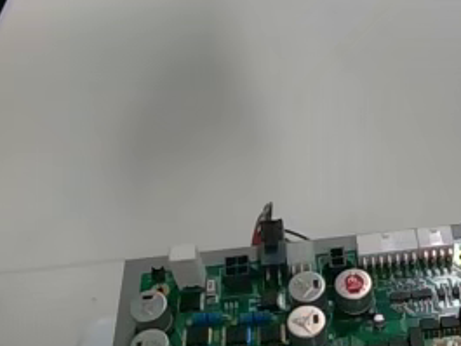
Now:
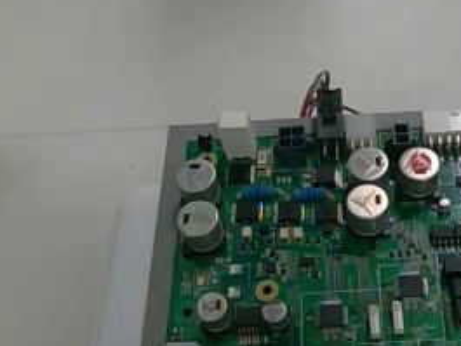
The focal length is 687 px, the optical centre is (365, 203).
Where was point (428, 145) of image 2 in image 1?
[362, 266]
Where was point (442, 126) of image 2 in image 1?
[375, 247]
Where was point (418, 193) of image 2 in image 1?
[354, 311]
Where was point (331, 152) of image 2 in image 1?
[274, 277]
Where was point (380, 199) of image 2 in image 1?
[317, 318]
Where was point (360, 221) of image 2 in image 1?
[301, 340]
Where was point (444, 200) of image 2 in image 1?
[378, 316]
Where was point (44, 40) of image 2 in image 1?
[12, 183]
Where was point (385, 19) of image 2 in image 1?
[333, 149]
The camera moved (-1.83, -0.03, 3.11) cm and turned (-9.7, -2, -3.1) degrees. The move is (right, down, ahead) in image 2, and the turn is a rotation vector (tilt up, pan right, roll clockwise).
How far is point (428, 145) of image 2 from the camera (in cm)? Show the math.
Match in image 1: (362, 266)
Lens distortion: small
With the camera's turn undone = (362, 266) rotated by (9.7, 2, 3.1) degrees = (386, 150)
Parallax in x = 386 − 428 = -42 px
Pixels from centre = 386 − 365 = 21 px
Depth = (focal length × move right − pixels from centre × move ahead) ÷ parallax = (687 × (-1.83) − 21 × 3.11) ÷ (-42) = (-1257.21 − 65.31) ÷ (-42) = -1322.52 ÷ (-42) = 31.5 cm
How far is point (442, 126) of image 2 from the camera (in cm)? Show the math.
Match in image 1: (375, 247)
Lens distortion: small
With the camera's turn undone = (375, 247) rotated by (9.7, 2, 3.1) degrees = (400, 132)
Parallax in x = 400 − 442 = -42 px
Pixels from centre = 400 − 365 = 35 px
Depth = (focal length × move right − pixels from centre × move ahead) ÷ parallax = (687 × (-1.83) − 35 × 3.11) ÷ (-42) = (-1257.21 − 108.85) ÷ (-42) = -1366.06 ÷ (-42) = 32.5 cm
